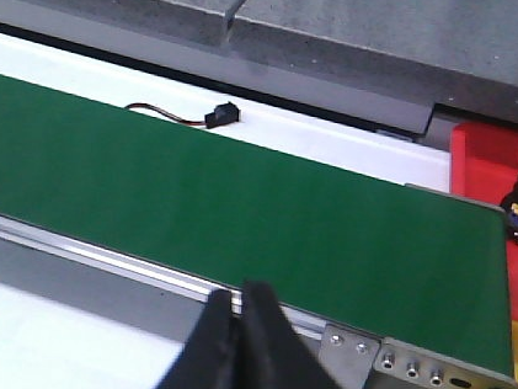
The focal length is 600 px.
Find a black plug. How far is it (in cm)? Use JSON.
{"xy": [227, 113], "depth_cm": 63.0}
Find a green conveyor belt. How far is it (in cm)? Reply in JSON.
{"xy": [388, 259], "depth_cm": 41.0}
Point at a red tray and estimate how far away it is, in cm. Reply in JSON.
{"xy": [486, 150], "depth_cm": 61.9}
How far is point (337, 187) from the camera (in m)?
0.463
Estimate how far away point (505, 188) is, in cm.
59.5
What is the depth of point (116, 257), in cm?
38.9
